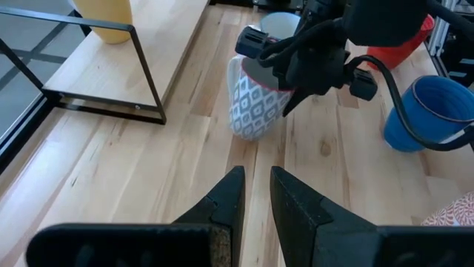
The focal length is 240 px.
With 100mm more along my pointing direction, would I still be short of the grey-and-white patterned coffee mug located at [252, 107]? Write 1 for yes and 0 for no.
1
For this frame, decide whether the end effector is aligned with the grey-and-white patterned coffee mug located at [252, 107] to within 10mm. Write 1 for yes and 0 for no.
0
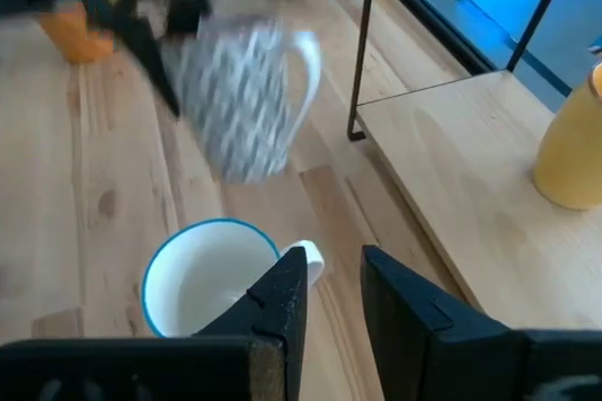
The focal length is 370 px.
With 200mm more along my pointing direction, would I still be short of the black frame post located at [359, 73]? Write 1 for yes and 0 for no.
1
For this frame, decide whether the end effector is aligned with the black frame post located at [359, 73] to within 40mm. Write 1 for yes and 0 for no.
0
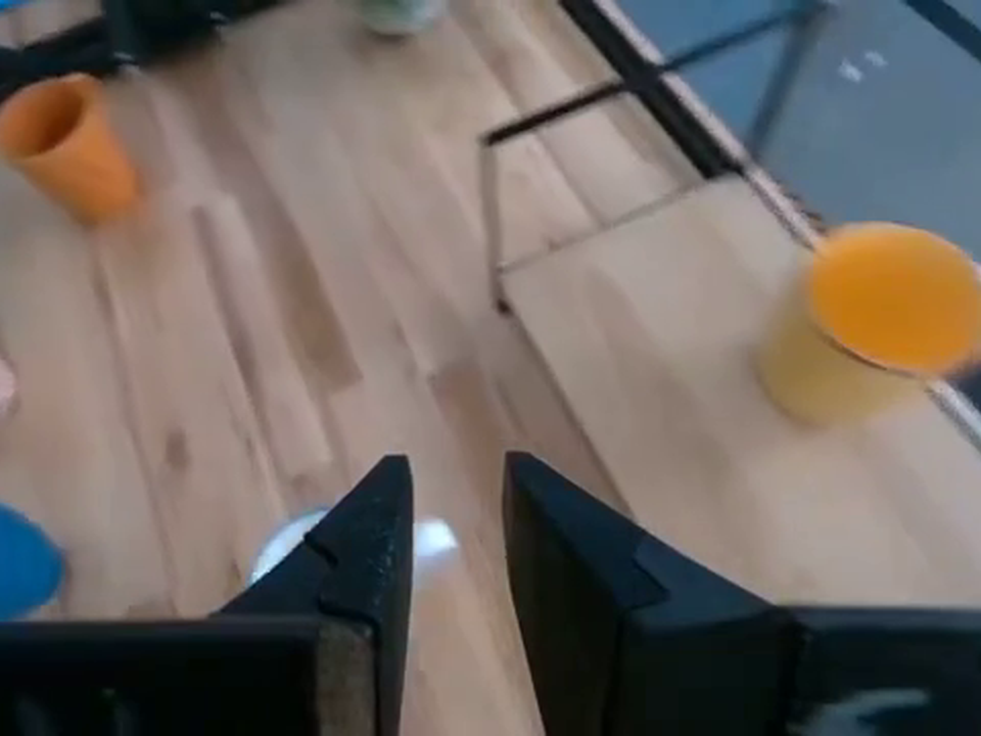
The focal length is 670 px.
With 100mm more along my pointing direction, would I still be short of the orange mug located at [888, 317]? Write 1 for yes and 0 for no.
1
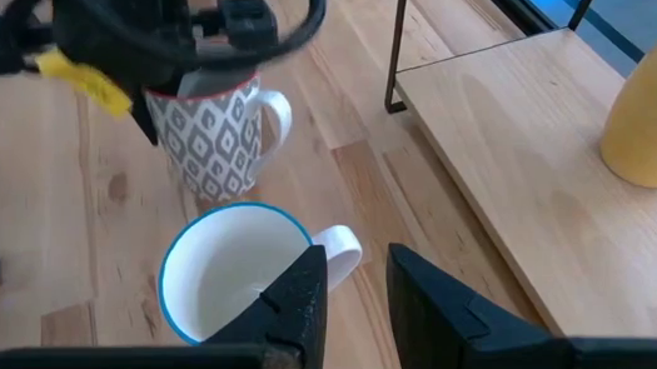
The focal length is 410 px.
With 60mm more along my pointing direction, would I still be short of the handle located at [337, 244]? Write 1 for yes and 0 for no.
1
